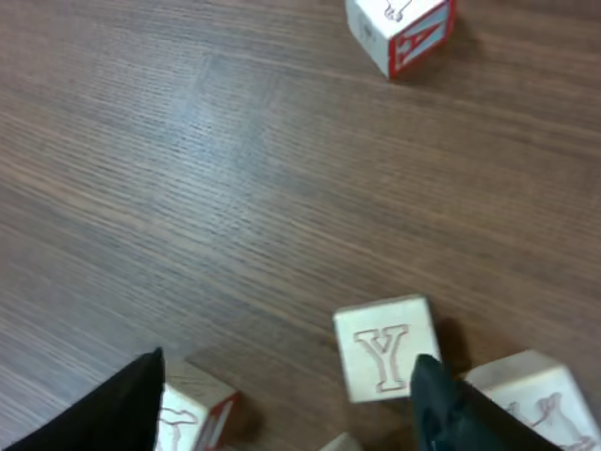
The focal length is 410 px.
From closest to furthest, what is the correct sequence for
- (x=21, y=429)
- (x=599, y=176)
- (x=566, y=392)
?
(x=566, y=392) → (x=599, y=176) → (x=21, y=429)

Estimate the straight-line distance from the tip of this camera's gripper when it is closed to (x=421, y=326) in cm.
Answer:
5.6

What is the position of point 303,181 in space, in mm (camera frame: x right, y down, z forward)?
(1, -20, 179)

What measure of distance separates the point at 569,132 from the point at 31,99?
26.4 cm

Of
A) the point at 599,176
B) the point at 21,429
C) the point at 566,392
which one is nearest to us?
the point at 566,392

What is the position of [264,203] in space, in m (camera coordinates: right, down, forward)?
(-0.016, -0.010, 0.182)

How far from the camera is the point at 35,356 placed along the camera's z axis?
0.20 metres

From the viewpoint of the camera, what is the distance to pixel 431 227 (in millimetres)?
165

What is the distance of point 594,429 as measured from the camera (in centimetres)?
11.8

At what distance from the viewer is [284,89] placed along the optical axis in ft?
0.61

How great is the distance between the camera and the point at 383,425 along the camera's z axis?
159mm

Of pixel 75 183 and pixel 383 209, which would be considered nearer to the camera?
pixel 383 209

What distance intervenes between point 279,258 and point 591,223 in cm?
12.0

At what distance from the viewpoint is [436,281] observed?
0.530 ft

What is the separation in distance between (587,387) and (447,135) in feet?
0.34

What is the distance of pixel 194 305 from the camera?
183mm

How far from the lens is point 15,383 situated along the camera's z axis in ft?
0.66

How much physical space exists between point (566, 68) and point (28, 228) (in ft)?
0.86

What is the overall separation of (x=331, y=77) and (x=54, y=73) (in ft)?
0.51

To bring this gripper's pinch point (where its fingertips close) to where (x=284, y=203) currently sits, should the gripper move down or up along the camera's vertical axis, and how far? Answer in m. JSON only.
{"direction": "up", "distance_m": 0.044}

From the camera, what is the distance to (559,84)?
0.16m

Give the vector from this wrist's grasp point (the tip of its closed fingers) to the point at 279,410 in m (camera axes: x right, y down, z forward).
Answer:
(-0.005, 0.042, 0.074)

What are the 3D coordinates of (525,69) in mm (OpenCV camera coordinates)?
(90, -63, 165)

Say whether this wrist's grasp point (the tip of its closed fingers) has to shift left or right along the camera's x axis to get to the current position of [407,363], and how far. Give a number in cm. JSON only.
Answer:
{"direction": "right", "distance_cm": 3.8}

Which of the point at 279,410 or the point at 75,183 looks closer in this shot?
the point at 279,410

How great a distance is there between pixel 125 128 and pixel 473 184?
0.548 ft

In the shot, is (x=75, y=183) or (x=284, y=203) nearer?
(x=284, y=203)
